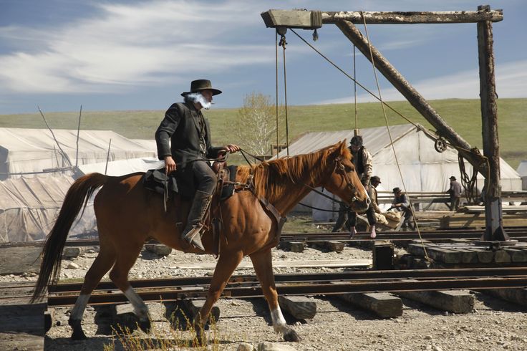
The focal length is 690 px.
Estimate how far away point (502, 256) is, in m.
11.383
